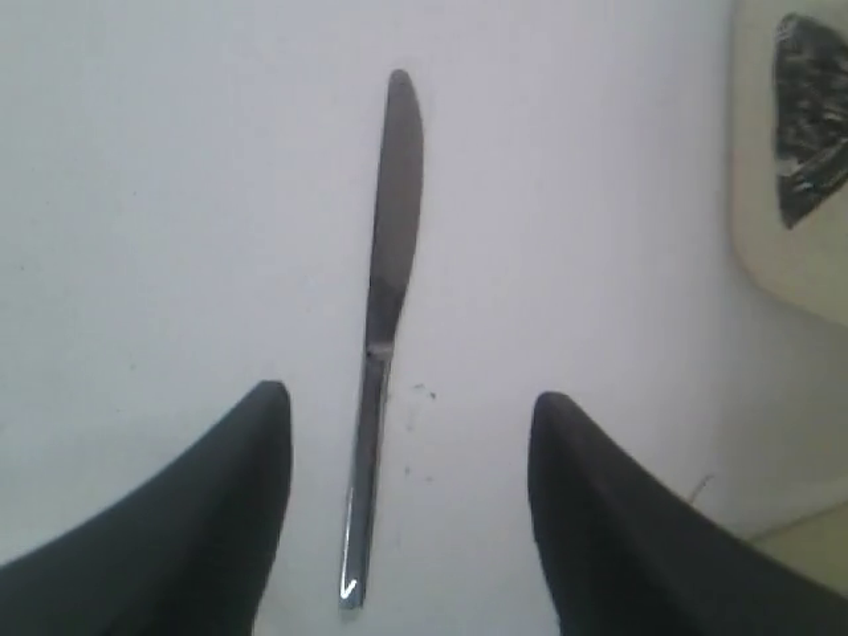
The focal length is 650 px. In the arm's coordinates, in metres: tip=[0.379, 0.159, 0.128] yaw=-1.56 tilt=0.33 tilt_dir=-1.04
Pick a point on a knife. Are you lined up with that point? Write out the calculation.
Knife: at (402, 155)
Going straight down, the gripper lands at: (318, 312)
Gap right in the image: about 0.031 m
Gap up in the image: about 0.057 m
Image right, in the arm's axes = (cos(yaw), sin(yaw)) = (cos(-1.56), sin(-1.56)) = (0.011, -1.000)
Image up, in the arm's axes = (-sin(yaw), cos(yaw)) = (1.000, 0.011)
Move = gap right * image right + gap up * image up = 0.031 * (0.011, -1.000) + 0.057 * (1.000, 0.011) = (0.057, -0.030) m
Goal = tip + move = (0.379, 0.159) + (0.057, -0.030) = (0.436, 0.129) m
Length of the move = sqrt(0.057^2 + (-0.030)^2) = 0.064 m
Lined up (within 0.02 m)? 0.064 >= 0.02, so no
